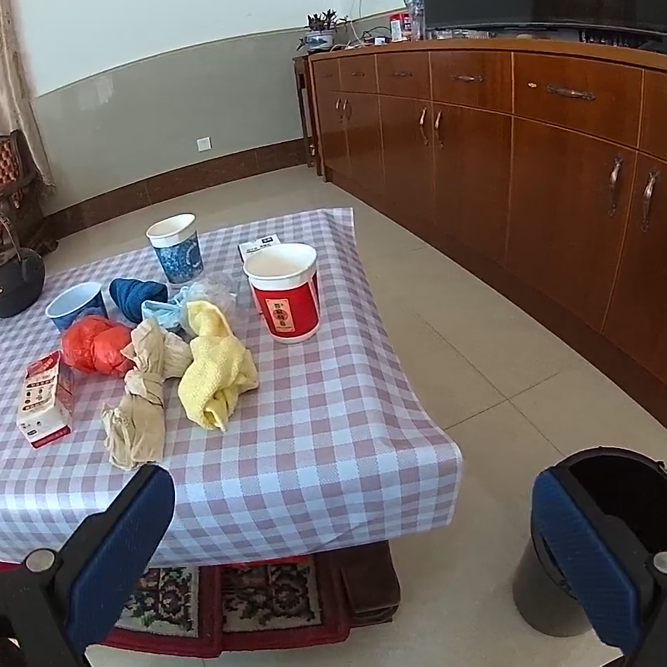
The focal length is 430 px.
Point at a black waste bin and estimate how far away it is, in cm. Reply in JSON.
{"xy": [629, 485], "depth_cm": 51.1}
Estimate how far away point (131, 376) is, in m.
0.336
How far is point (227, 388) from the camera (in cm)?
33.4
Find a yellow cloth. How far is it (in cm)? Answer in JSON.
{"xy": [221, 371], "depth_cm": 31.9}
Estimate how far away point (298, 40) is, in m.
2.243
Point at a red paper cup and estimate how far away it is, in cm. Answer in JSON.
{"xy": [283, 270], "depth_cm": 37.8}
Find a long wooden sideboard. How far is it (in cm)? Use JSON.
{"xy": [649, 201], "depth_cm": 65.4}
